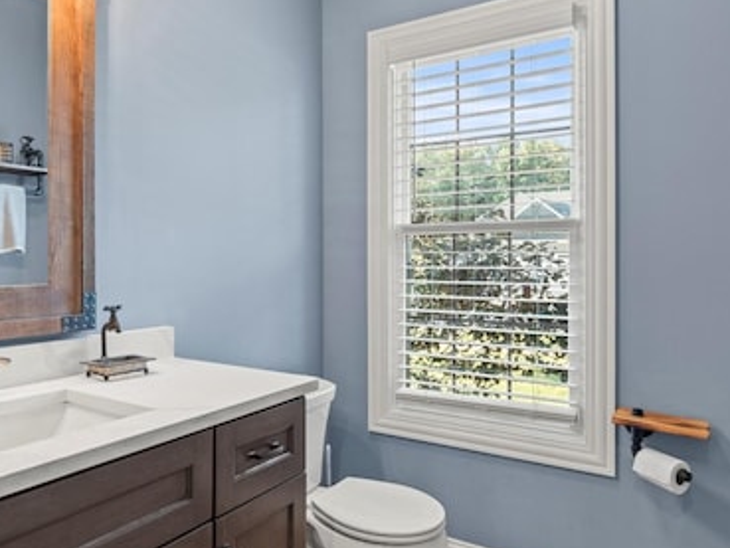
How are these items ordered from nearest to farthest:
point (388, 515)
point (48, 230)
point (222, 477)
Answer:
1. point (222, 477)
2. point (48, 230)
3. point (388, 515)

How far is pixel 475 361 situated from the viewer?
236 centimetres

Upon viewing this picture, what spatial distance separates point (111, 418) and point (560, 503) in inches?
65.3

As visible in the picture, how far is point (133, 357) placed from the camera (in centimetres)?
154

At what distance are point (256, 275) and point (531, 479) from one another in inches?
49.4

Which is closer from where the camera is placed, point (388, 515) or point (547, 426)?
point (388, 515)

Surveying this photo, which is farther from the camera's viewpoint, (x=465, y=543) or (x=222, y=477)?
(x=465, y=543)

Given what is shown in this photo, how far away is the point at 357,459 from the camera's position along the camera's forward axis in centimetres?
260

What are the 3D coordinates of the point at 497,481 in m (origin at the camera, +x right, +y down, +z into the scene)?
(0.48, 0.78, 2.33)

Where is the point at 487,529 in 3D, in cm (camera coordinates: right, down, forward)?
(45, 96, 235)

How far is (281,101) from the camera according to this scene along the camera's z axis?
7.80 feet

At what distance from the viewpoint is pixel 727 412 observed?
1.98 metres

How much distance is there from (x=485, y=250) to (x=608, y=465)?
0.85m

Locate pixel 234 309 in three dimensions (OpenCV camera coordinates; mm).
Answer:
(-477, 127, 2111)

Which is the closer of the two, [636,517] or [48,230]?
[48,230]

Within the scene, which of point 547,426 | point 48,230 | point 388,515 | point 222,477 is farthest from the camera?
point 547,426

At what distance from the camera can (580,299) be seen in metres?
2.19

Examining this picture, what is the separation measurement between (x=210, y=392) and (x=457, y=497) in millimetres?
1433

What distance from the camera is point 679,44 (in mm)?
1997

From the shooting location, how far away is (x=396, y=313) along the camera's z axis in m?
2.51

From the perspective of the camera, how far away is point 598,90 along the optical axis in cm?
211

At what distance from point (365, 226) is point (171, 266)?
96cm

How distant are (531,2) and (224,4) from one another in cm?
110
